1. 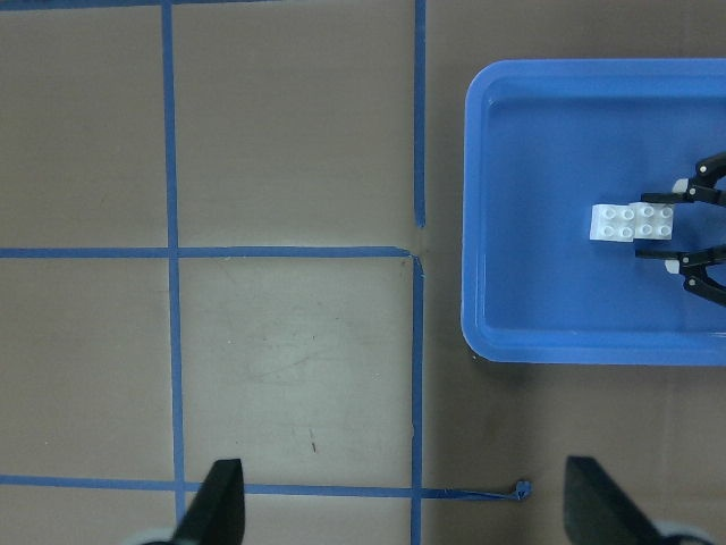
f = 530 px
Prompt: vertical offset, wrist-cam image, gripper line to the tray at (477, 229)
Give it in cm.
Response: Go 6.3cm up.

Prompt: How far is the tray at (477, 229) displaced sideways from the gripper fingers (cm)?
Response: Around 8.4cm right.

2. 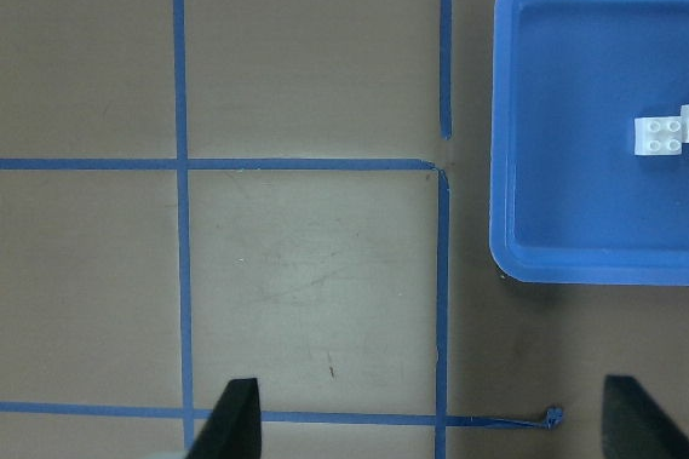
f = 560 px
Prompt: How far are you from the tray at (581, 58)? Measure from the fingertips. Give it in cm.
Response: Looks like 40.3cm.

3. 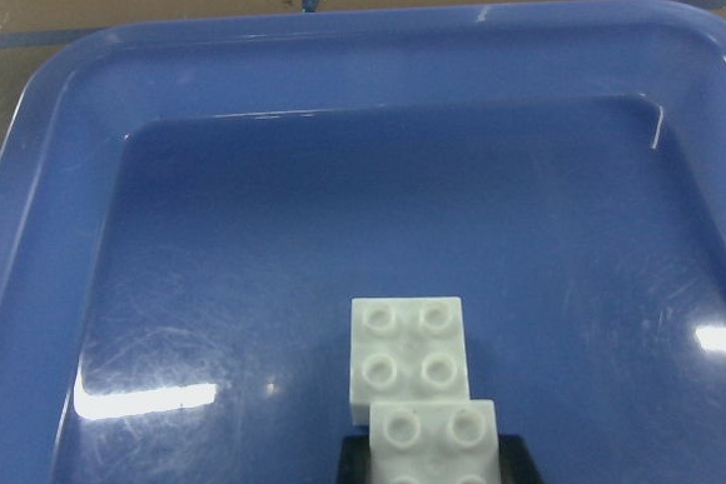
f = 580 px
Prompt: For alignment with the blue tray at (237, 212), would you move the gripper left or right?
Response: Hmm, left.

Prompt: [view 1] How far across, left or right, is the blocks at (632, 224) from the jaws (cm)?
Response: It comes to 22.4cm right.

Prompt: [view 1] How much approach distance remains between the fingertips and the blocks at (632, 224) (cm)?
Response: 32.3cm along the approach axis.

